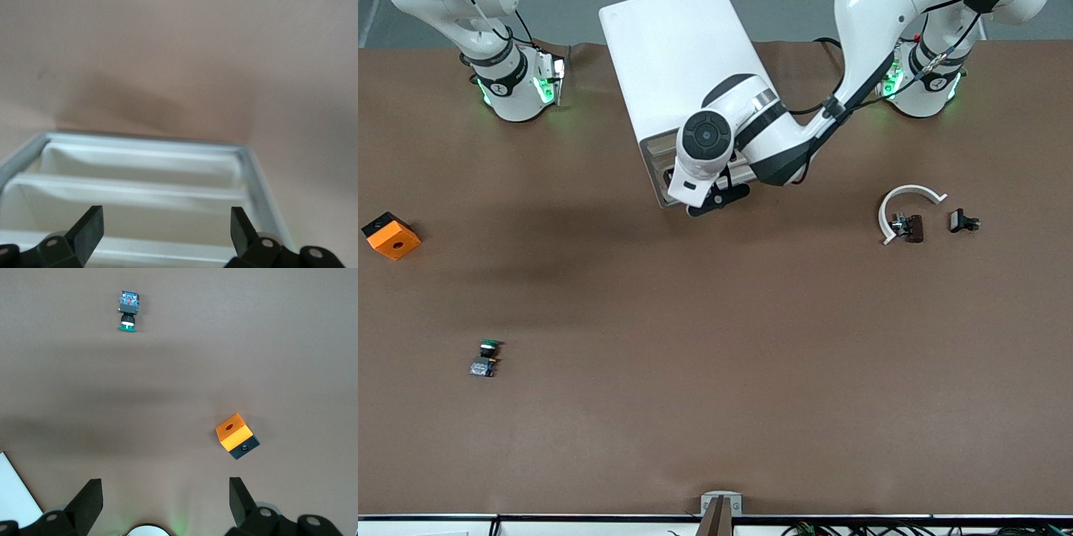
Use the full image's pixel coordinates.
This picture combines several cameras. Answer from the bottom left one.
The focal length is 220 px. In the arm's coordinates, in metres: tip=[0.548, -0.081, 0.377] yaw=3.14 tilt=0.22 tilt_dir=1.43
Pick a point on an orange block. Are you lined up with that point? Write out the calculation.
Orange block: at (236, 436)
Spot straight below the gripper: (178, 376)
Offset right in the image ≈ 0.132 m
Offset up in the image ≈ -0.127 m
Image right, in the arm's axes = (cos(yaw), sin(yaw)) = (cos(3.14), sin(3.14)) = (-1.000, 0.002)
Image up, in the arm's axes = (-sin(yaw), cos(yaw)) = (-0.002, -1.000)
Move = offset right × image right + offset up × image up = 0.132 × (-1.000, 0.002) + (-0.127) × (-0.002, -1.000) = (-0.132, 0.127) m
New position = tip + move = (0.548, -0.081) + (-0.132, 0.127) = (0.416, 0.046) m
Length of the move = √((-0.132)² + 0.127²) = 0.183 m
Lined up (within 0.02 m)? 0.183 ≥ 0.02, so no
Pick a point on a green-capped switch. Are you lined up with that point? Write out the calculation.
Green-capped switch: at (129, 310)
Spot straight below the gripper: (178, 376)
Offset right in the image ≈ -0.099 m
Offset up in the image ≈ 0.150 m
Image right, in the arm's axes = (cos(yaw), sin(yaw)) = (cos(3.14), sin(3.14)) = (-1.000, 0.002)
Image up, in the arm's axes = (-sin(yaw), cos(yaw)) = (-0.002, -1.000)
Move = offset right × image right + offset up × image up = -0.099 × (-1.000, 0.002) + 0.150 × (-0.002, -1.000) = (0.099, -0.150) m
New position = tip + move = (0.548, -0.081) + (0.099, -0.150) = (0.647, -0.231) m
Length of the move = √(0.099² + (-0.150)²) = 0.180 m
Lined up (within 0.02 m)? 0.180 ≥ 0.02, so no
